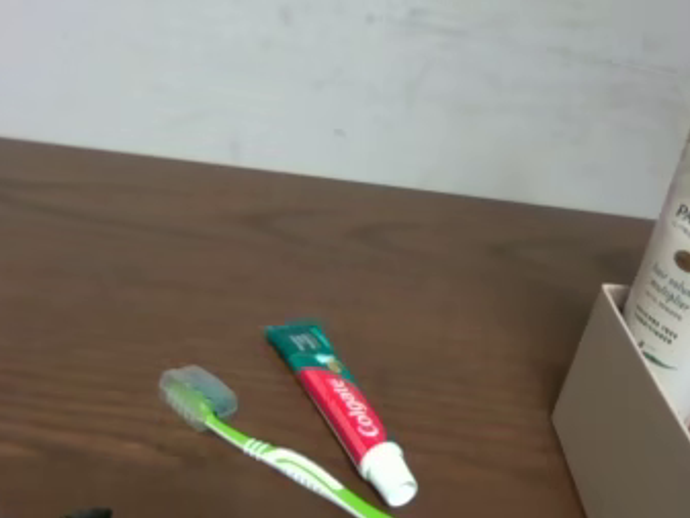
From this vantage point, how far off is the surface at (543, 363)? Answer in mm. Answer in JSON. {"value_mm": 408}
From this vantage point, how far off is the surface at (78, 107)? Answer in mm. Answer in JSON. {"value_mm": 589}
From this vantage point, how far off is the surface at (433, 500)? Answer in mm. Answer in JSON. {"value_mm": 304}
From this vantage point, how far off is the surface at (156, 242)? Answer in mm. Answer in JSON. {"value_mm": 481}
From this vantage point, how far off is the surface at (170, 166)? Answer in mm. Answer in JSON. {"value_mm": 594}
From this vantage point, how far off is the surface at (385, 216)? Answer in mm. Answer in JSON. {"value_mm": 564}
